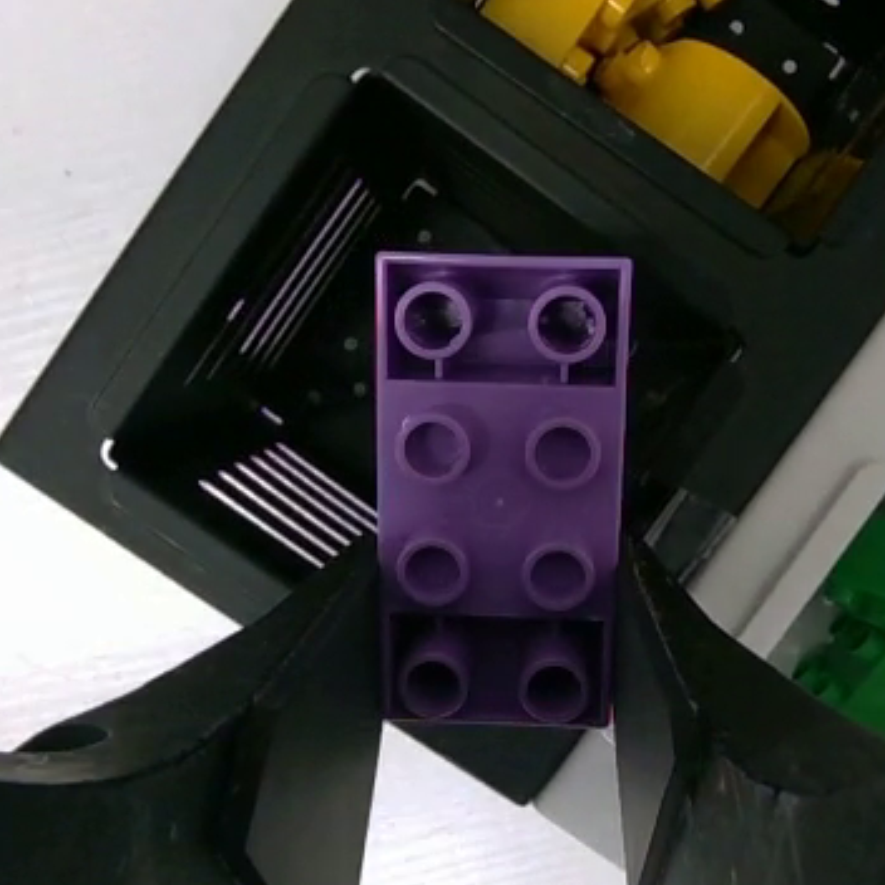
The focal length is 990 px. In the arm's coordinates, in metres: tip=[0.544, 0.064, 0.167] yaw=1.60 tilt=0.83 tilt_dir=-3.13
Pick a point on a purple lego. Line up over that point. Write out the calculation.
Purple lego: pixel (501, 350)
Going straight down, the gripper lands at: (498, 559)
Error right in the image ≈ 0.000 m
Error up in the image ≈ 0.031 m
Image right, in the arm's axes = (cos(yaw), sin(yaw)) = (cos(1.60), sin(1.60)) = (-0.029, 1.000)
Image up, in the arm's axes = (-sin(yaw), cos(yaw)) = (-1.000, -0.029)
Move = error right × image right + error up × image up = 0.000 × (-0.029, 1.000) + 0.031 × (-1.000, -0.029) = (-0.031, -0.001) m
Goal = tip + move = (0.544, 0.064) + (-0.031, -0.001) = (0.513, 0.063) m
Length of the move = √((-0.031)² + (-0.001)²) = 0.031 m
Lined up already (within 0.02 m)? 0.031 ≥ 0.02, so no
